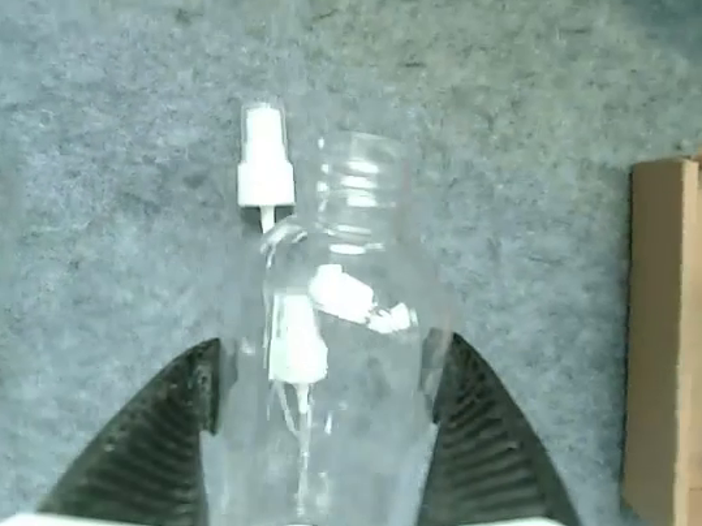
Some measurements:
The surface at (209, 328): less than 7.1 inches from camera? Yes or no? no
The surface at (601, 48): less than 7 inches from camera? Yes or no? no
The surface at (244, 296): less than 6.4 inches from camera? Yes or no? no
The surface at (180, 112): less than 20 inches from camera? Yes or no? yes
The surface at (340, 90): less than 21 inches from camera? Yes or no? yes
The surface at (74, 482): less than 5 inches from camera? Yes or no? yes
